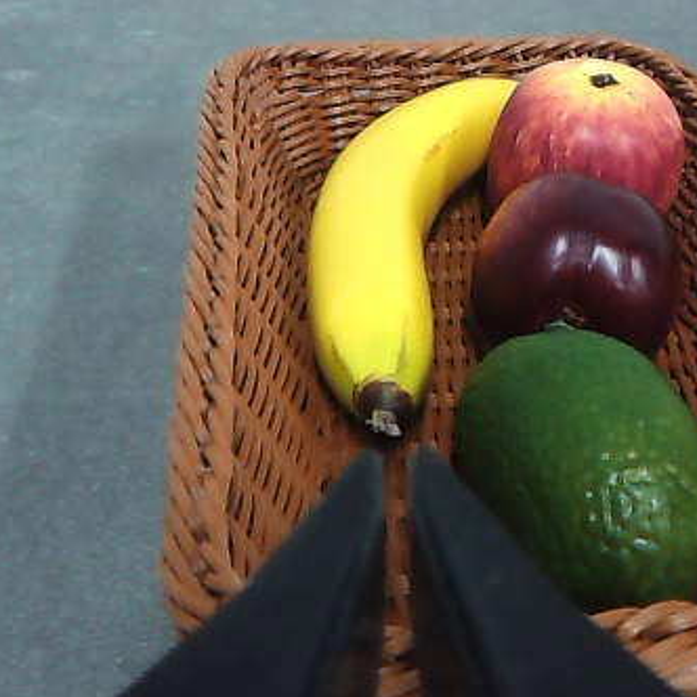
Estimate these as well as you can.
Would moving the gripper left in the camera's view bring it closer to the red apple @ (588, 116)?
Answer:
no
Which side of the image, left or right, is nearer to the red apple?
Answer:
right
